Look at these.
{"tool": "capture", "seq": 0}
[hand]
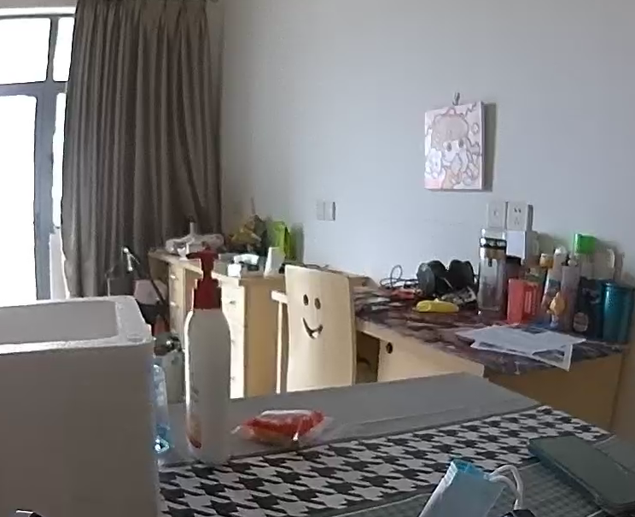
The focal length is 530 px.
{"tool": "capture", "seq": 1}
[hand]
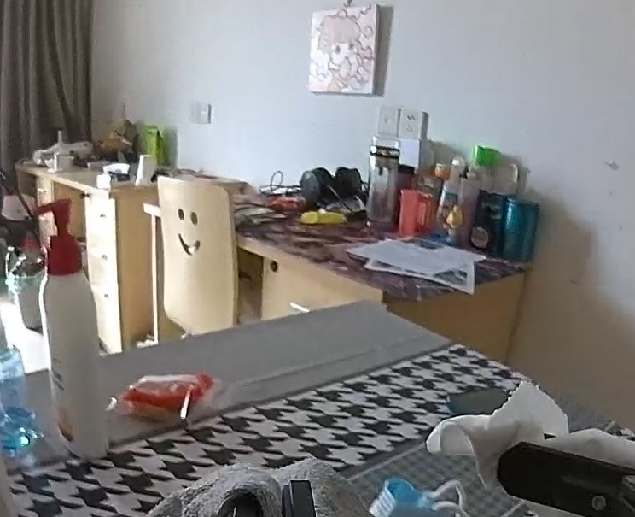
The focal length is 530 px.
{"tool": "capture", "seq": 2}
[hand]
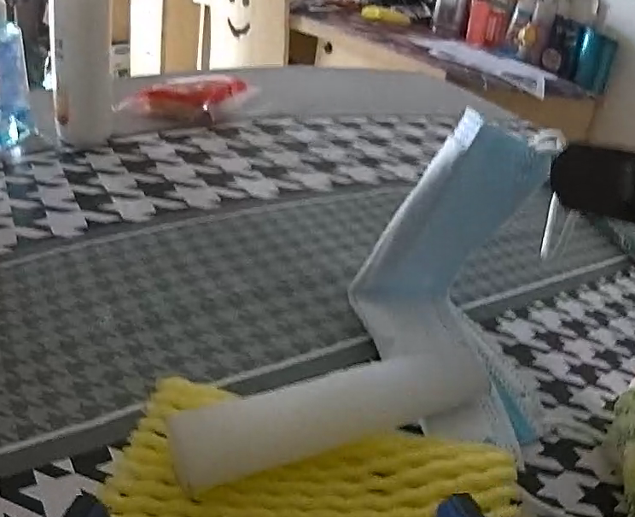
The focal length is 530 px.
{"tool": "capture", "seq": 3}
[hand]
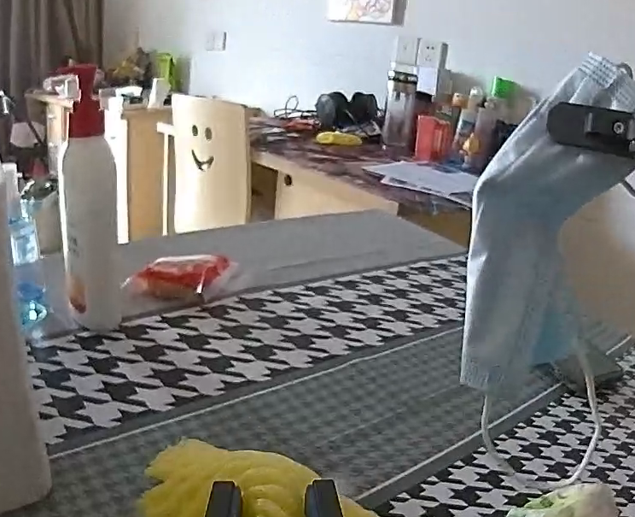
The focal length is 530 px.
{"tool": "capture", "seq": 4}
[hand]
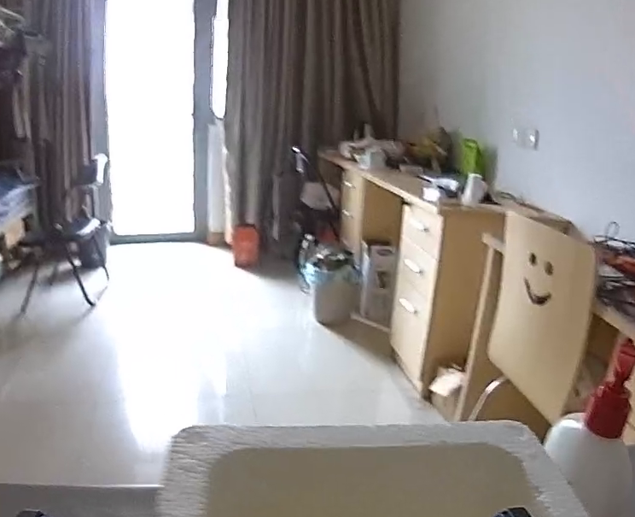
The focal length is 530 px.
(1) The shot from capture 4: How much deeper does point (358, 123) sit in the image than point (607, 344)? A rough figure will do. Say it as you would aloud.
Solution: nine feet
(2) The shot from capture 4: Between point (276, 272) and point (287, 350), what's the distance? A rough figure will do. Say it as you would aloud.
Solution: three feet
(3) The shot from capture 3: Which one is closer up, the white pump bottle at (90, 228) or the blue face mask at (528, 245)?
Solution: the blue face mask
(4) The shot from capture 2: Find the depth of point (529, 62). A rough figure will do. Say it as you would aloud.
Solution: four feet
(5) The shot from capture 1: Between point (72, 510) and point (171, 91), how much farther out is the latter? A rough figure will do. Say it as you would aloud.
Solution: seven feet
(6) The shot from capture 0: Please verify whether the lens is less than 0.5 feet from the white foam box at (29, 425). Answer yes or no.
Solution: no
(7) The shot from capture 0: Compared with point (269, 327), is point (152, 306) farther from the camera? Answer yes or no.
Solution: yes
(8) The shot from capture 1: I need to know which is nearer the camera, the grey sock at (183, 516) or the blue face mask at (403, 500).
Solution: the grey sock
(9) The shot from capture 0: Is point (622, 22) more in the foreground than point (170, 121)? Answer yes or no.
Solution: yes
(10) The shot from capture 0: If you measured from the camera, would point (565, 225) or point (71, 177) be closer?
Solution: point (565, 225)
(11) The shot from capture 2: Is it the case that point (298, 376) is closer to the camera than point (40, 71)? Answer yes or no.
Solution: yes
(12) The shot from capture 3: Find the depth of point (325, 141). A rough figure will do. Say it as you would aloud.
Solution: four feet
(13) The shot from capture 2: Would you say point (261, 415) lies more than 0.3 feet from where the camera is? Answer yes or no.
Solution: yes
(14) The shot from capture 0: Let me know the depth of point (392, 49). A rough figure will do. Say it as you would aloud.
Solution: seven feet
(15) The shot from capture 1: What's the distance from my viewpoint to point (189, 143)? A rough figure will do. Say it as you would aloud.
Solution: eight feet
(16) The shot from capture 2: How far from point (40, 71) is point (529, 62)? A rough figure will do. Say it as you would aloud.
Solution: nine feet
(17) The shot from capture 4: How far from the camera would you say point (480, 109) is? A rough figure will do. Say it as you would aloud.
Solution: eight feet
